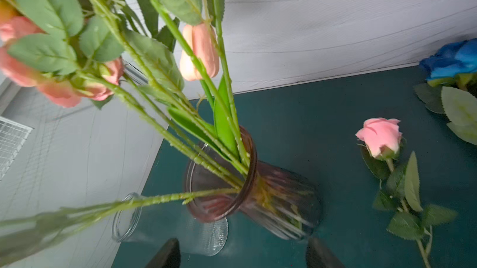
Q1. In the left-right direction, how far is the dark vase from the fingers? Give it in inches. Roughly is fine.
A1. Right by 2 inches.

